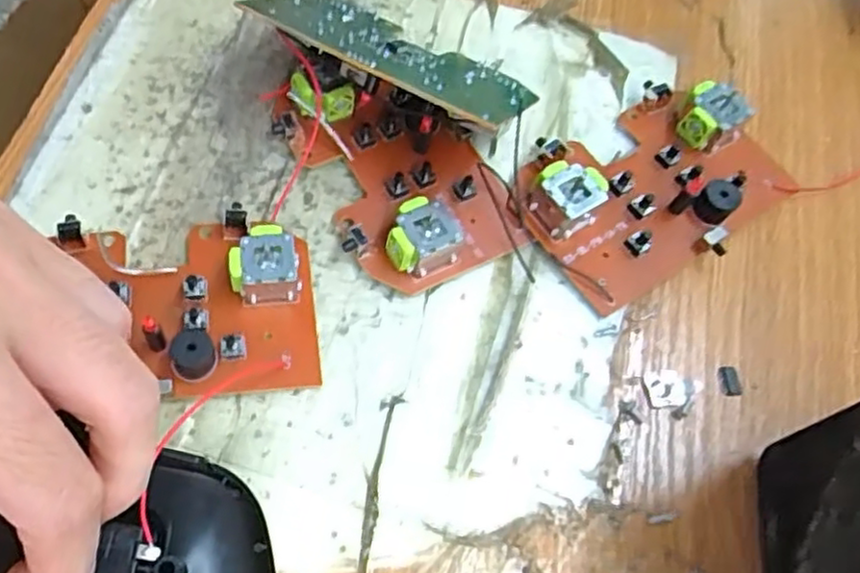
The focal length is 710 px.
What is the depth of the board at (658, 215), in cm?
22.8
